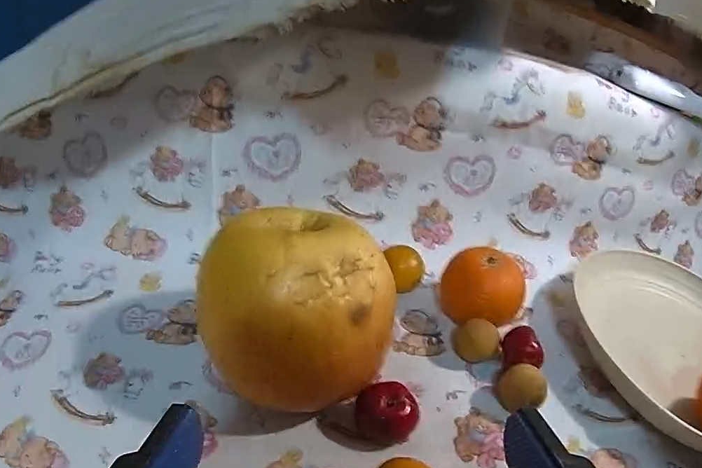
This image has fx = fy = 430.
> Viewed from the camera, which direction does the red cherry tomato @ [522, 347] move if it trades places with the small red fruit @ [386, 412]: right or left?
A) left
B) right
A
> If the arm must grab whichever item is horizontally nearer the right edge of the image, which does it take, the red cherry tomato @ [522, 347] or the small red fruit @ [386, 412]?
A) the small red fruit
B) the red cherry tomato
B
